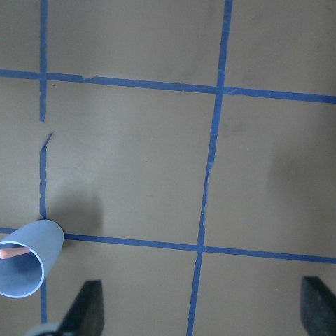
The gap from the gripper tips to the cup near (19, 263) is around 0.388 m.
